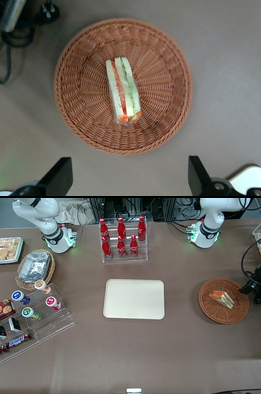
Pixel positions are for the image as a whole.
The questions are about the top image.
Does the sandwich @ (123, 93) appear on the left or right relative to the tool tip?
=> It's left for the sandwich @ (123, 93).
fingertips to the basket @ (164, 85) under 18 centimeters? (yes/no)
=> no
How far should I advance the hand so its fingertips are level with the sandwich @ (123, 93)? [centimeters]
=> 25 centimeters in the pointing direction.
